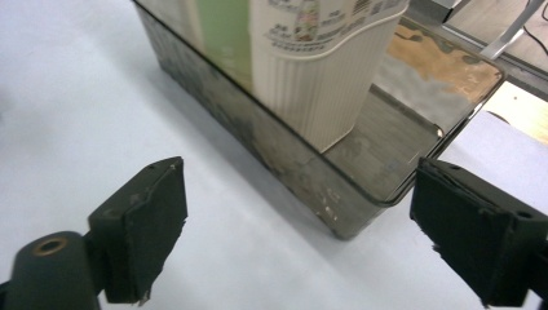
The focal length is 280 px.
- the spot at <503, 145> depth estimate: 25.6 centimeters.
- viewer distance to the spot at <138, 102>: 27.0 centimeters.
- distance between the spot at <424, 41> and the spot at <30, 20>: 42.7 centimeters.
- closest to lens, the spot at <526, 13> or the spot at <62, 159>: The spot at <62, 159>.
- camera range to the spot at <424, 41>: 22.6 centimeters.
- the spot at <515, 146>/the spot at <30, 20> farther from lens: The spot at <30, 20>.
